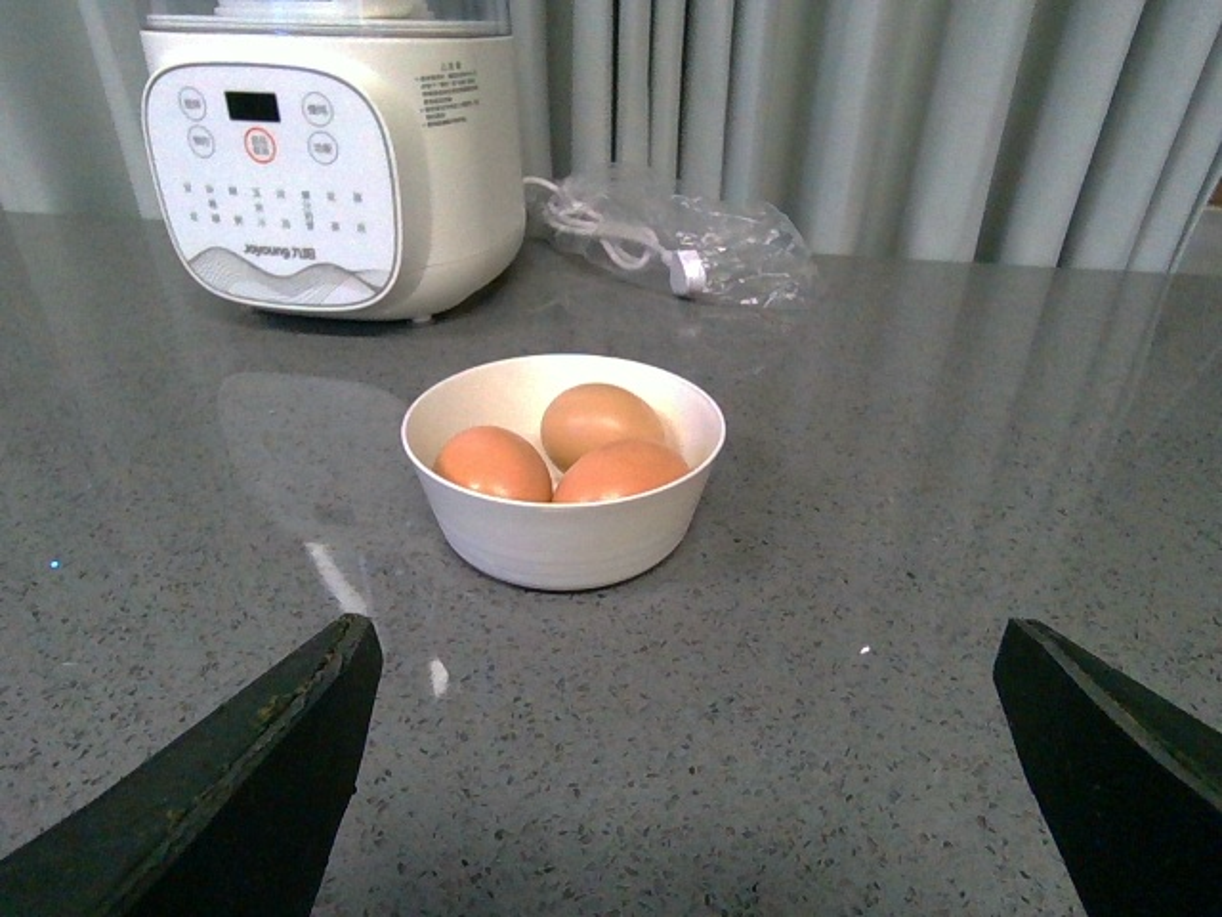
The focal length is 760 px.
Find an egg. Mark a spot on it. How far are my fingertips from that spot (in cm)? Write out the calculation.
Where the fingertips would meet: pixel (672, 638), depth ≈ 10.0 cm
Egg: pixel (489, 459), depth ≈ 27.1 cm
Ahead = object depth − fingertip depth = 27.1 − 10.0 = 17.1 cm
Right of the fingertips ≈ -5.2 cm
Down from the fingertips ≈ -2.5 cm
Total distance = √(ahead² + right² + down²) = √(17.1² + (-5.2)² + (-2.5)²) = 18.0 cm
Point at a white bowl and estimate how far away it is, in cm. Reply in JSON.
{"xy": [541, 545], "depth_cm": 25.0}
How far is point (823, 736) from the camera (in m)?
0.219
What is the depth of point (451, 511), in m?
0.258
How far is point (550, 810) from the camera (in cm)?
19.7
